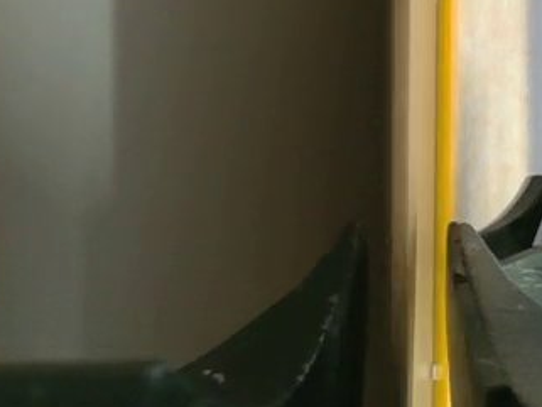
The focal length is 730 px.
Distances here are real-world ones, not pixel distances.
distance the spot at [522, 198] and the spot at [463, 9] Answer: Roughly 5.4 inches.
Is the spot at [76, 200] more in the foreground than the spot at [149, 379]? Answer: no
Report the depth value at the spot at [463, 9]. Answer: About 19.1 inches.
Judging from the image, how far is the spot at [149, 379] from the spot at [76, 200]? Answer: About 4.5 inches apart.
Has the spot at [522, 198] got more than 11 inches of space between it and the camera? Answer: yes
How far apart are the spot at [56, 152] and the spot at [68, 71] in real space, point to point? Answer: The distance is about 0.6 inches.
